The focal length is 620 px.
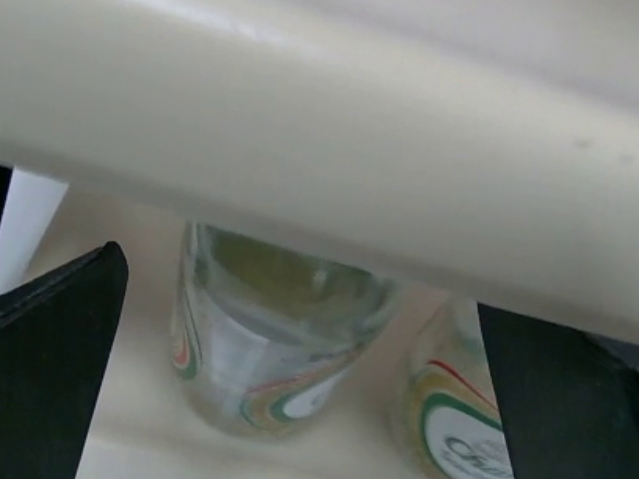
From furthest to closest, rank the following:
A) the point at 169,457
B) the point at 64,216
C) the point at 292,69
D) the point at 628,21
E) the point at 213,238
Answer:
the point at 64,216, the point at 169,457, the point at 213,238, the point at 628,21, the point at 292,69

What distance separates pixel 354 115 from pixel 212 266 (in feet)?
0.364

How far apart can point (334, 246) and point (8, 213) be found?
256 millimetres

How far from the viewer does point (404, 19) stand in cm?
6.6

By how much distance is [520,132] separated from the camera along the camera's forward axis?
6.4cm

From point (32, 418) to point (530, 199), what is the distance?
0.089 meters

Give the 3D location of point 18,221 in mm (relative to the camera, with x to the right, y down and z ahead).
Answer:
(-139, -8, 282)

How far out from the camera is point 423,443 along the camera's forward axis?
226 mm

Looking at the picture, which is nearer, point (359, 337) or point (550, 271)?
point (550, 271)

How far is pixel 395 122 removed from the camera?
63 mm

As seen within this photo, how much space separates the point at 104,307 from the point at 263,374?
2.47 inches

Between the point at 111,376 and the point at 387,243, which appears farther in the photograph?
the point at 111,376

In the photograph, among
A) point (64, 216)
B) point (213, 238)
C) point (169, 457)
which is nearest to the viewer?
point (213, 238)

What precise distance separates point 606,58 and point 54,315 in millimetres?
100

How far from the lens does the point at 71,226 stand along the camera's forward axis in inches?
10.47

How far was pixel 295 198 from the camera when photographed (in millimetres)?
68

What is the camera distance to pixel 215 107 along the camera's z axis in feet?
0.203

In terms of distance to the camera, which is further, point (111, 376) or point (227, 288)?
point (111, 376)

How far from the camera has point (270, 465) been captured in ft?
0.774

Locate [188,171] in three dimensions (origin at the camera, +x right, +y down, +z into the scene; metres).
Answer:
(-0.014, -0.008, 0.067)

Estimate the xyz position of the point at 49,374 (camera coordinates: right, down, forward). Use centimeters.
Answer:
(-4.9, 2.4, 11.2)

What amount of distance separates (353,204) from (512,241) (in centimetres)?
2.0

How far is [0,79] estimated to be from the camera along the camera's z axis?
0.061 meters
